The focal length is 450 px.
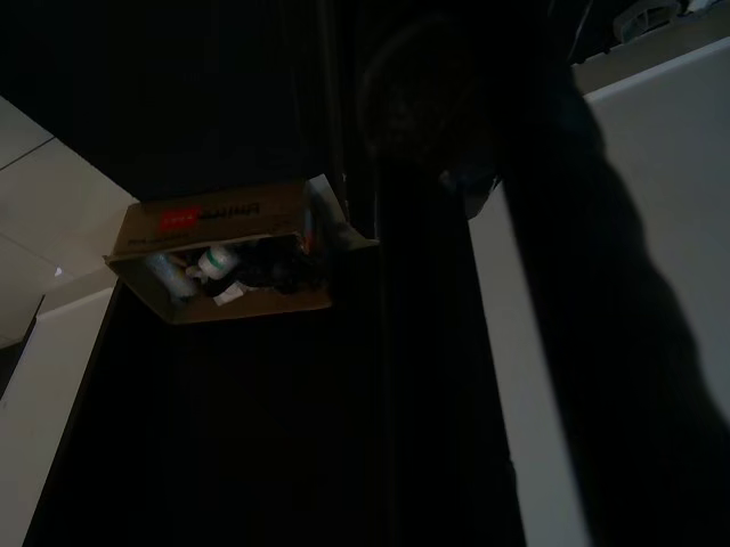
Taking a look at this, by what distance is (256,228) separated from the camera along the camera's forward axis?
32.16 inches

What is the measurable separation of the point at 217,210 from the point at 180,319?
306mm

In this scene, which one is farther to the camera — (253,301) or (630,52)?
(253,301)

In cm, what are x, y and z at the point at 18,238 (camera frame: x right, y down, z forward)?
(-76.5, -9.5, 98.4)

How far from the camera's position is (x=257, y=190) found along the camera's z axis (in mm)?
861

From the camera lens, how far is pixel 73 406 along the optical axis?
891 millimetres

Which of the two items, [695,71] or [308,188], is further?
[308,188]

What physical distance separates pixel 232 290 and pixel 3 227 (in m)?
0.51

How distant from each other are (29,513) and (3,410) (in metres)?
0.29

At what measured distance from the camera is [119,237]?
0.86 m

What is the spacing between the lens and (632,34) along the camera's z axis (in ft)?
2.15

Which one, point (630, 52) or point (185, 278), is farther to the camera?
point (185, 278)

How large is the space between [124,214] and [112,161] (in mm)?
149

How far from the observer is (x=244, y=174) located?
33.23 inches

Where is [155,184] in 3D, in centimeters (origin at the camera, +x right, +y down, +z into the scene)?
(-40.1, -18.6, 85.4)

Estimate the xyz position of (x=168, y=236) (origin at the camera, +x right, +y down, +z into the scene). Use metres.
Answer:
(-0.370, -0.085, 0.841)

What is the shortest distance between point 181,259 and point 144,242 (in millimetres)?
83

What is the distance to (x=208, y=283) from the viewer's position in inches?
35.73

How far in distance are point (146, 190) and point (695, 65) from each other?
922mm

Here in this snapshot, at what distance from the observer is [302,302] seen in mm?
966

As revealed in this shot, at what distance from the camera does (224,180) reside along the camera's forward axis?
85.2 centimetres
